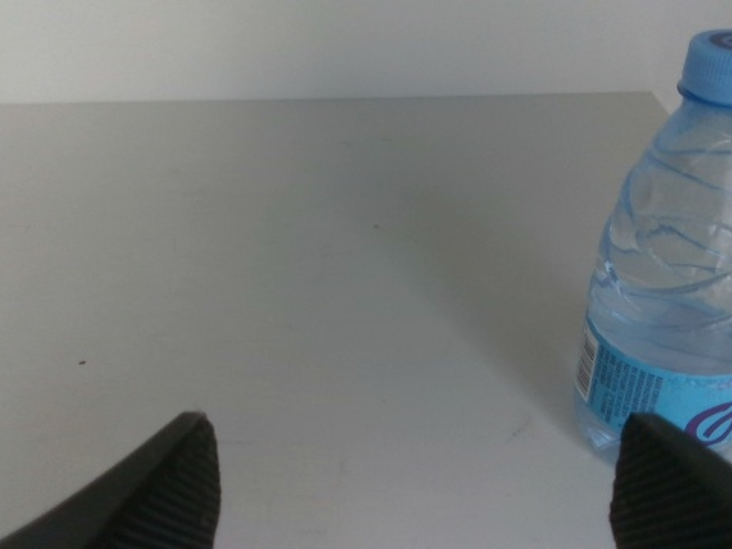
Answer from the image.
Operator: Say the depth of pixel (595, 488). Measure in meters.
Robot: 0.273 meters
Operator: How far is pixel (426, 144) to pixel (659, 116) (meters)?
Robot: 0.199 meters
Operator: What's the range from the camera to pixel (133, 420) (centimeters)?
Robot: 31.2 centimeters
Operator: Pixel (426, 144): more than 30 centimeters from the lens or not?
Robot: Yes
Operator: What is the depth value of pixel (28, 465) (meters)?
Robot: 0.293 meters
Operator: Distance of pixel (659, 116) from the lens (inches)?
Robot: 22.3 inches
